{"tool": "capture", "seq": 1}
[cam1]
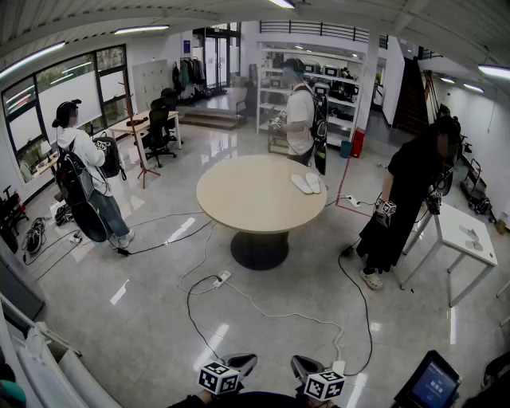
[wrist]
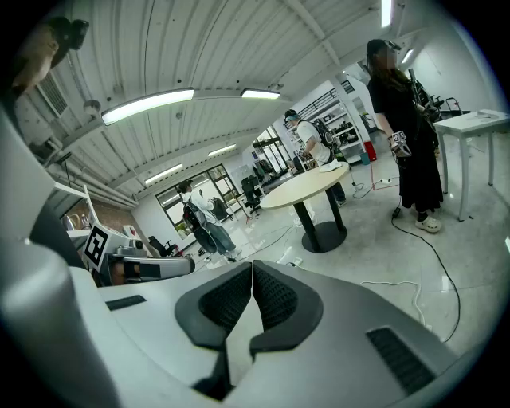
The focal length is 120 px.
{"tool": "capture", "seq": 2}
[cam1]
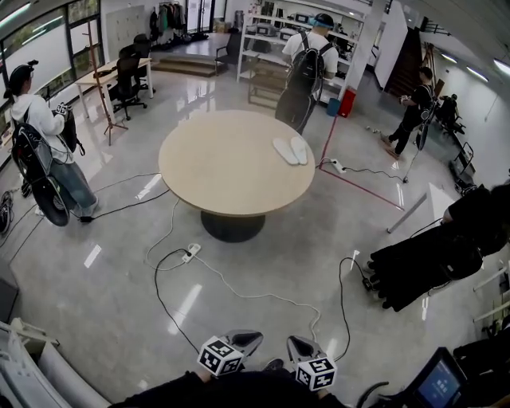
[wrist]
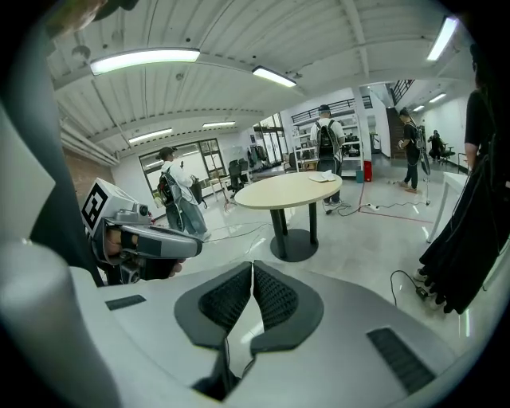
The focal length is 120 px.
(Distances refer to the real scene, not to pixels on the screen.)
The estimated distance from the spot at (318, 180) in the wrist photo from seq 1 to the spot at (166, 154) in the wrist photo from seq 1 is 3.70 metres.
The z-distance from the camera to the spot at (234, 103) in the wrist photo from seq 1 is 2.47 metres.
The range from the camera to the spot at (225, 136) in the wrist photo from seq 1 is 4.01 metres.
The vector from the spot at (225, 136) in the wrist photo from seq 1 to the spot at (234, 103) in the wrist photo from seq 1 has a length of 1.62 metres.
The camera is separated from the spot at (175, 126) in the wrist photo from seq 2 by 3.26 metres.
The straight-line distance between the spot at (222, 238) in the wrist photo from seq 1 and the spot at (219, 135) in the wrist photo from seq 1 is 3.47 metres.
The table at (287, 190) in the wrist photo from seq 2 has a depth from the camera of 0.94 metres.
